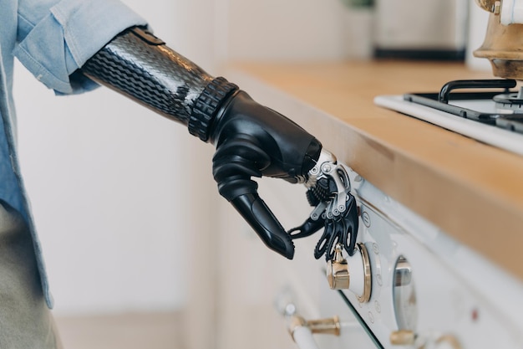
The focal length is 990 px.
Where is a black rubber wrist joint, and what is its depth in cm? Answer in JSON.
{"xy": [209, 106], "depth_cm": 97.6}
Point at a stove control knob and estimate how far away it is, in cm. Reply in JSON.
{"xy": [351, 272], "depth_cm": 90.8}
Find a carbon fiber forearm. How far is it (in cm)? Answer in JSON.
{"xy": [159, 79], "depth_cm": 103.1}
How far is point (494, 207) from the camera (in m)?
0.672
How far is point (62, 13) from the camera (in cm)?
107.2
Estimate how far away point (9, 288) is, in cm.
104.8
